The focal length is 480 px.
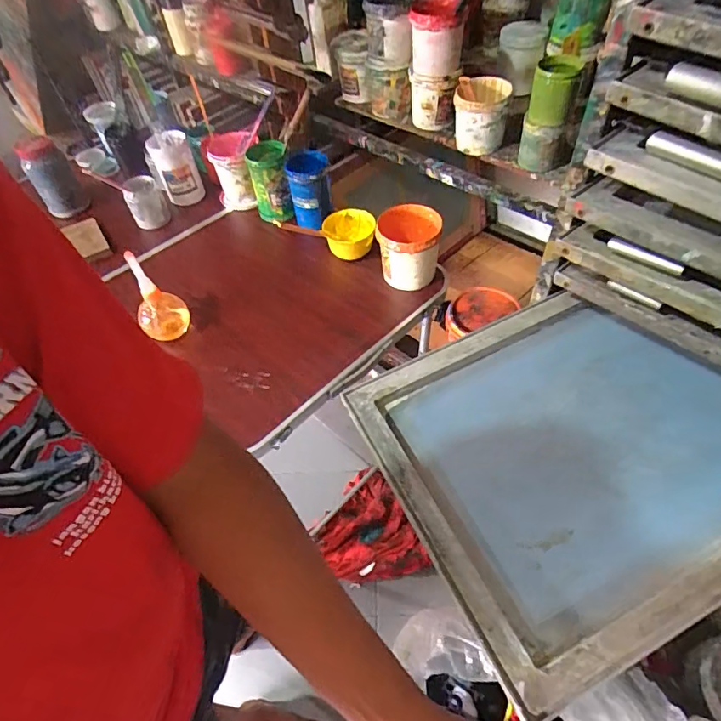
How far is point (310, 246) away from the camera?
41.92 inches

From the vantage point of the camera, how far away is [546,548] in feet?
2.031

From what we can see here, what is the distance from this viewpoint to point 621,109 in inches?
22.02

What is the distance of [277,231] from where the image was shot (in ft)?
3.724

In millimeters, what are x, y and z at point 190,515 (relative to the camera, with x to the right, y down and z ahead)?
(-121, 110, 340)

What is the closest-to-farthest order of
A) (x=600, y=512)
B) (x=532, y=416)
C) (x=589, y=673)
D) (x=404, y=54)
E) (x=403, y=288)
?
1. (x=589, y=673)
2. (x=600, y=512)
3. (x=532, y=416)
4. (x=403, y=288)
5. (x=404, y=54)

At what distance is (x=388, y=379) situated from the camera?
766mm

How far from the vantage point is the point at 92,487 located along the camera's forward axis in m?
0.252

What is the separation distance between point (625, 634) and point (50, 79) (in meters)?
2.580

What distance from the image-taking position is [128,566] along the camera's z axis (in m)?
0.299

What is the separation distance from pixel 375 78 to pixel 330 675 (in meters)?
1.243

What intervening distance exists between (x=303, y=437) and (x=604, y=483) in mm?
1017

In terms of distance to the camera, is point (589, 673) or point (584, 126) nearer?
point (589, 673)

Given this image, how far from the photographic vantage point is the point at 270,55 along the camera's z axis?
1110mm

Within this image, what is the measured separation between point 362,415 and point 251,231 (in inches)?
24.64

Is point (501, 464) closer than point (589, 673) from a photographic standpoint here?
No

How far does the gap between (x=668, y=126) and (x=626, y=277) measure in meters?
0.193

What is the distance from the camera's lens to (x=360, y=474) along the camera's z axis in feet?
4.698

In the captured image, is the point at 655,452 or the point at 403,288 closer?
the point at 655,452

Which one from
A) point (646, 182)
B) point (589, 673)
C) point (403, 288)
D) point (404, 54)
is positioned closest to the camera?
point (589, 673)

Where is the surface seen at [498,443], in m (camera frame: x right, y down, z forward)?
(0.207, 0.124, 0.714)

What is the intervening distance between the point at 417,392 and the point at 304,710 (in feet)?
2.836

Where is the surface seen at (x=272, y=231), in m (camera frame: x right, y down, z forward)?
(-0.208, -0.305, 1.130)
